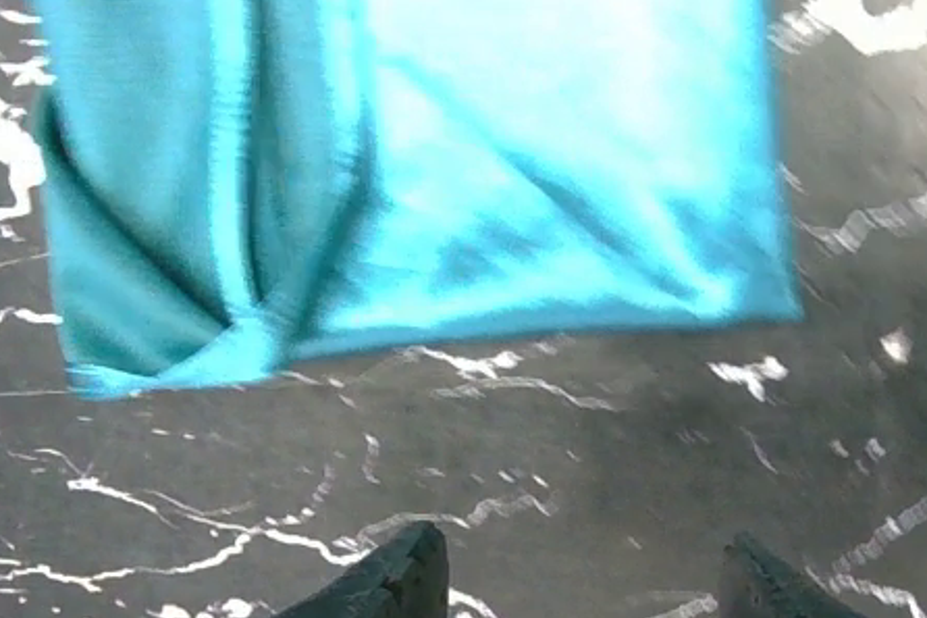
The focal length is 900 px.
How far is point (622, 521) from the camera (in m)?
0.24
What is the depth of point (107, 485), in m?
0.26
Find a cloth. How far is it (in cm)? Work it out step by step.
Pixel: (410, 134)
Endpoints: (48, 164), (770, 92)
Apparent size = √((770 − 48)² + (164 − 92)²) = 726 px
True size ≈ 17.0 cm
Depth = focal length × true size / apparent size = 900 × 17.0 / 726 = 21.1 cm
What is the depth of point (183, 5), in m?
0.20
